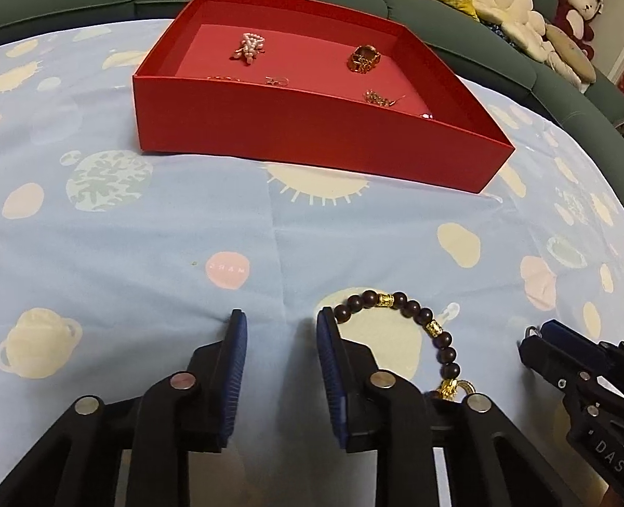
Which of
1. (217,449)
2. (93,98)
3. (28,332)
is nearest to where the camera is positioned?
(217,449)

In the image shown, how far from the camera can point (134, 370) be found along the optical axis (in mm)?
103

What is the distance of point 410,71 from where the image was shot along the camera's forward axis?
1.001 ft

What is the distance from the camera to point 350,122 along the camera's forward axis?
0.524ft

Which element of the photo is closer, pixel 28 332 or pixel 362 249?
pixel 28 332

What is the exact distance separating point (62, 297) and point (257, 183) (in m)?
0.11

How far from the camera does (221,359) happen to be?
9.0 centimetres

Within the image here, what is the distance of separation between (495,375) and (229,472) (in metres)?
0.14

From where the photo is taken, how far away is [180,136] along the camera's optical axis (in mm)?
154

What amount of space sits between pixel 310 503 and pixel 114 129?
22.4 centimetres

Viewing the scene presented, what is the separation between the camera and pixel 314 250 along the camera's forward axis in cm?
15.4

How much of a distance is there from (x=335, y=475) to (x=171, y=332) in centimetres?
8.5

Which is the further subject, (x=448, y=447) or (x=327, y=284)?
(x=327, y=284)

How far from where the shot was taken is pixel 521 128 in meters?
0.36

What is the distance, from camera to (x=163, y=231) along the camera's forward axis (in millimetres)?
137

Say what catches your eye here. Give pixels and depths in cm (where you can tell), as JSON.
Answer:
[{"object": "red tray", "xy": [317, 136], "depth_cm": 16.6}, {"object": "dark bead bracelet", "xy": [415, 310]}]

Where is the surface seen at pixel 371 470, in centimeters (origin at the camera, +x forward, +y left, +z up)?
(10.6, -2.6, -8.6)

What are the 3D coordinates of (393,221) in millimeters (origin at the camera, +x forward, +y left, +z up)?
(179, -46, 18)
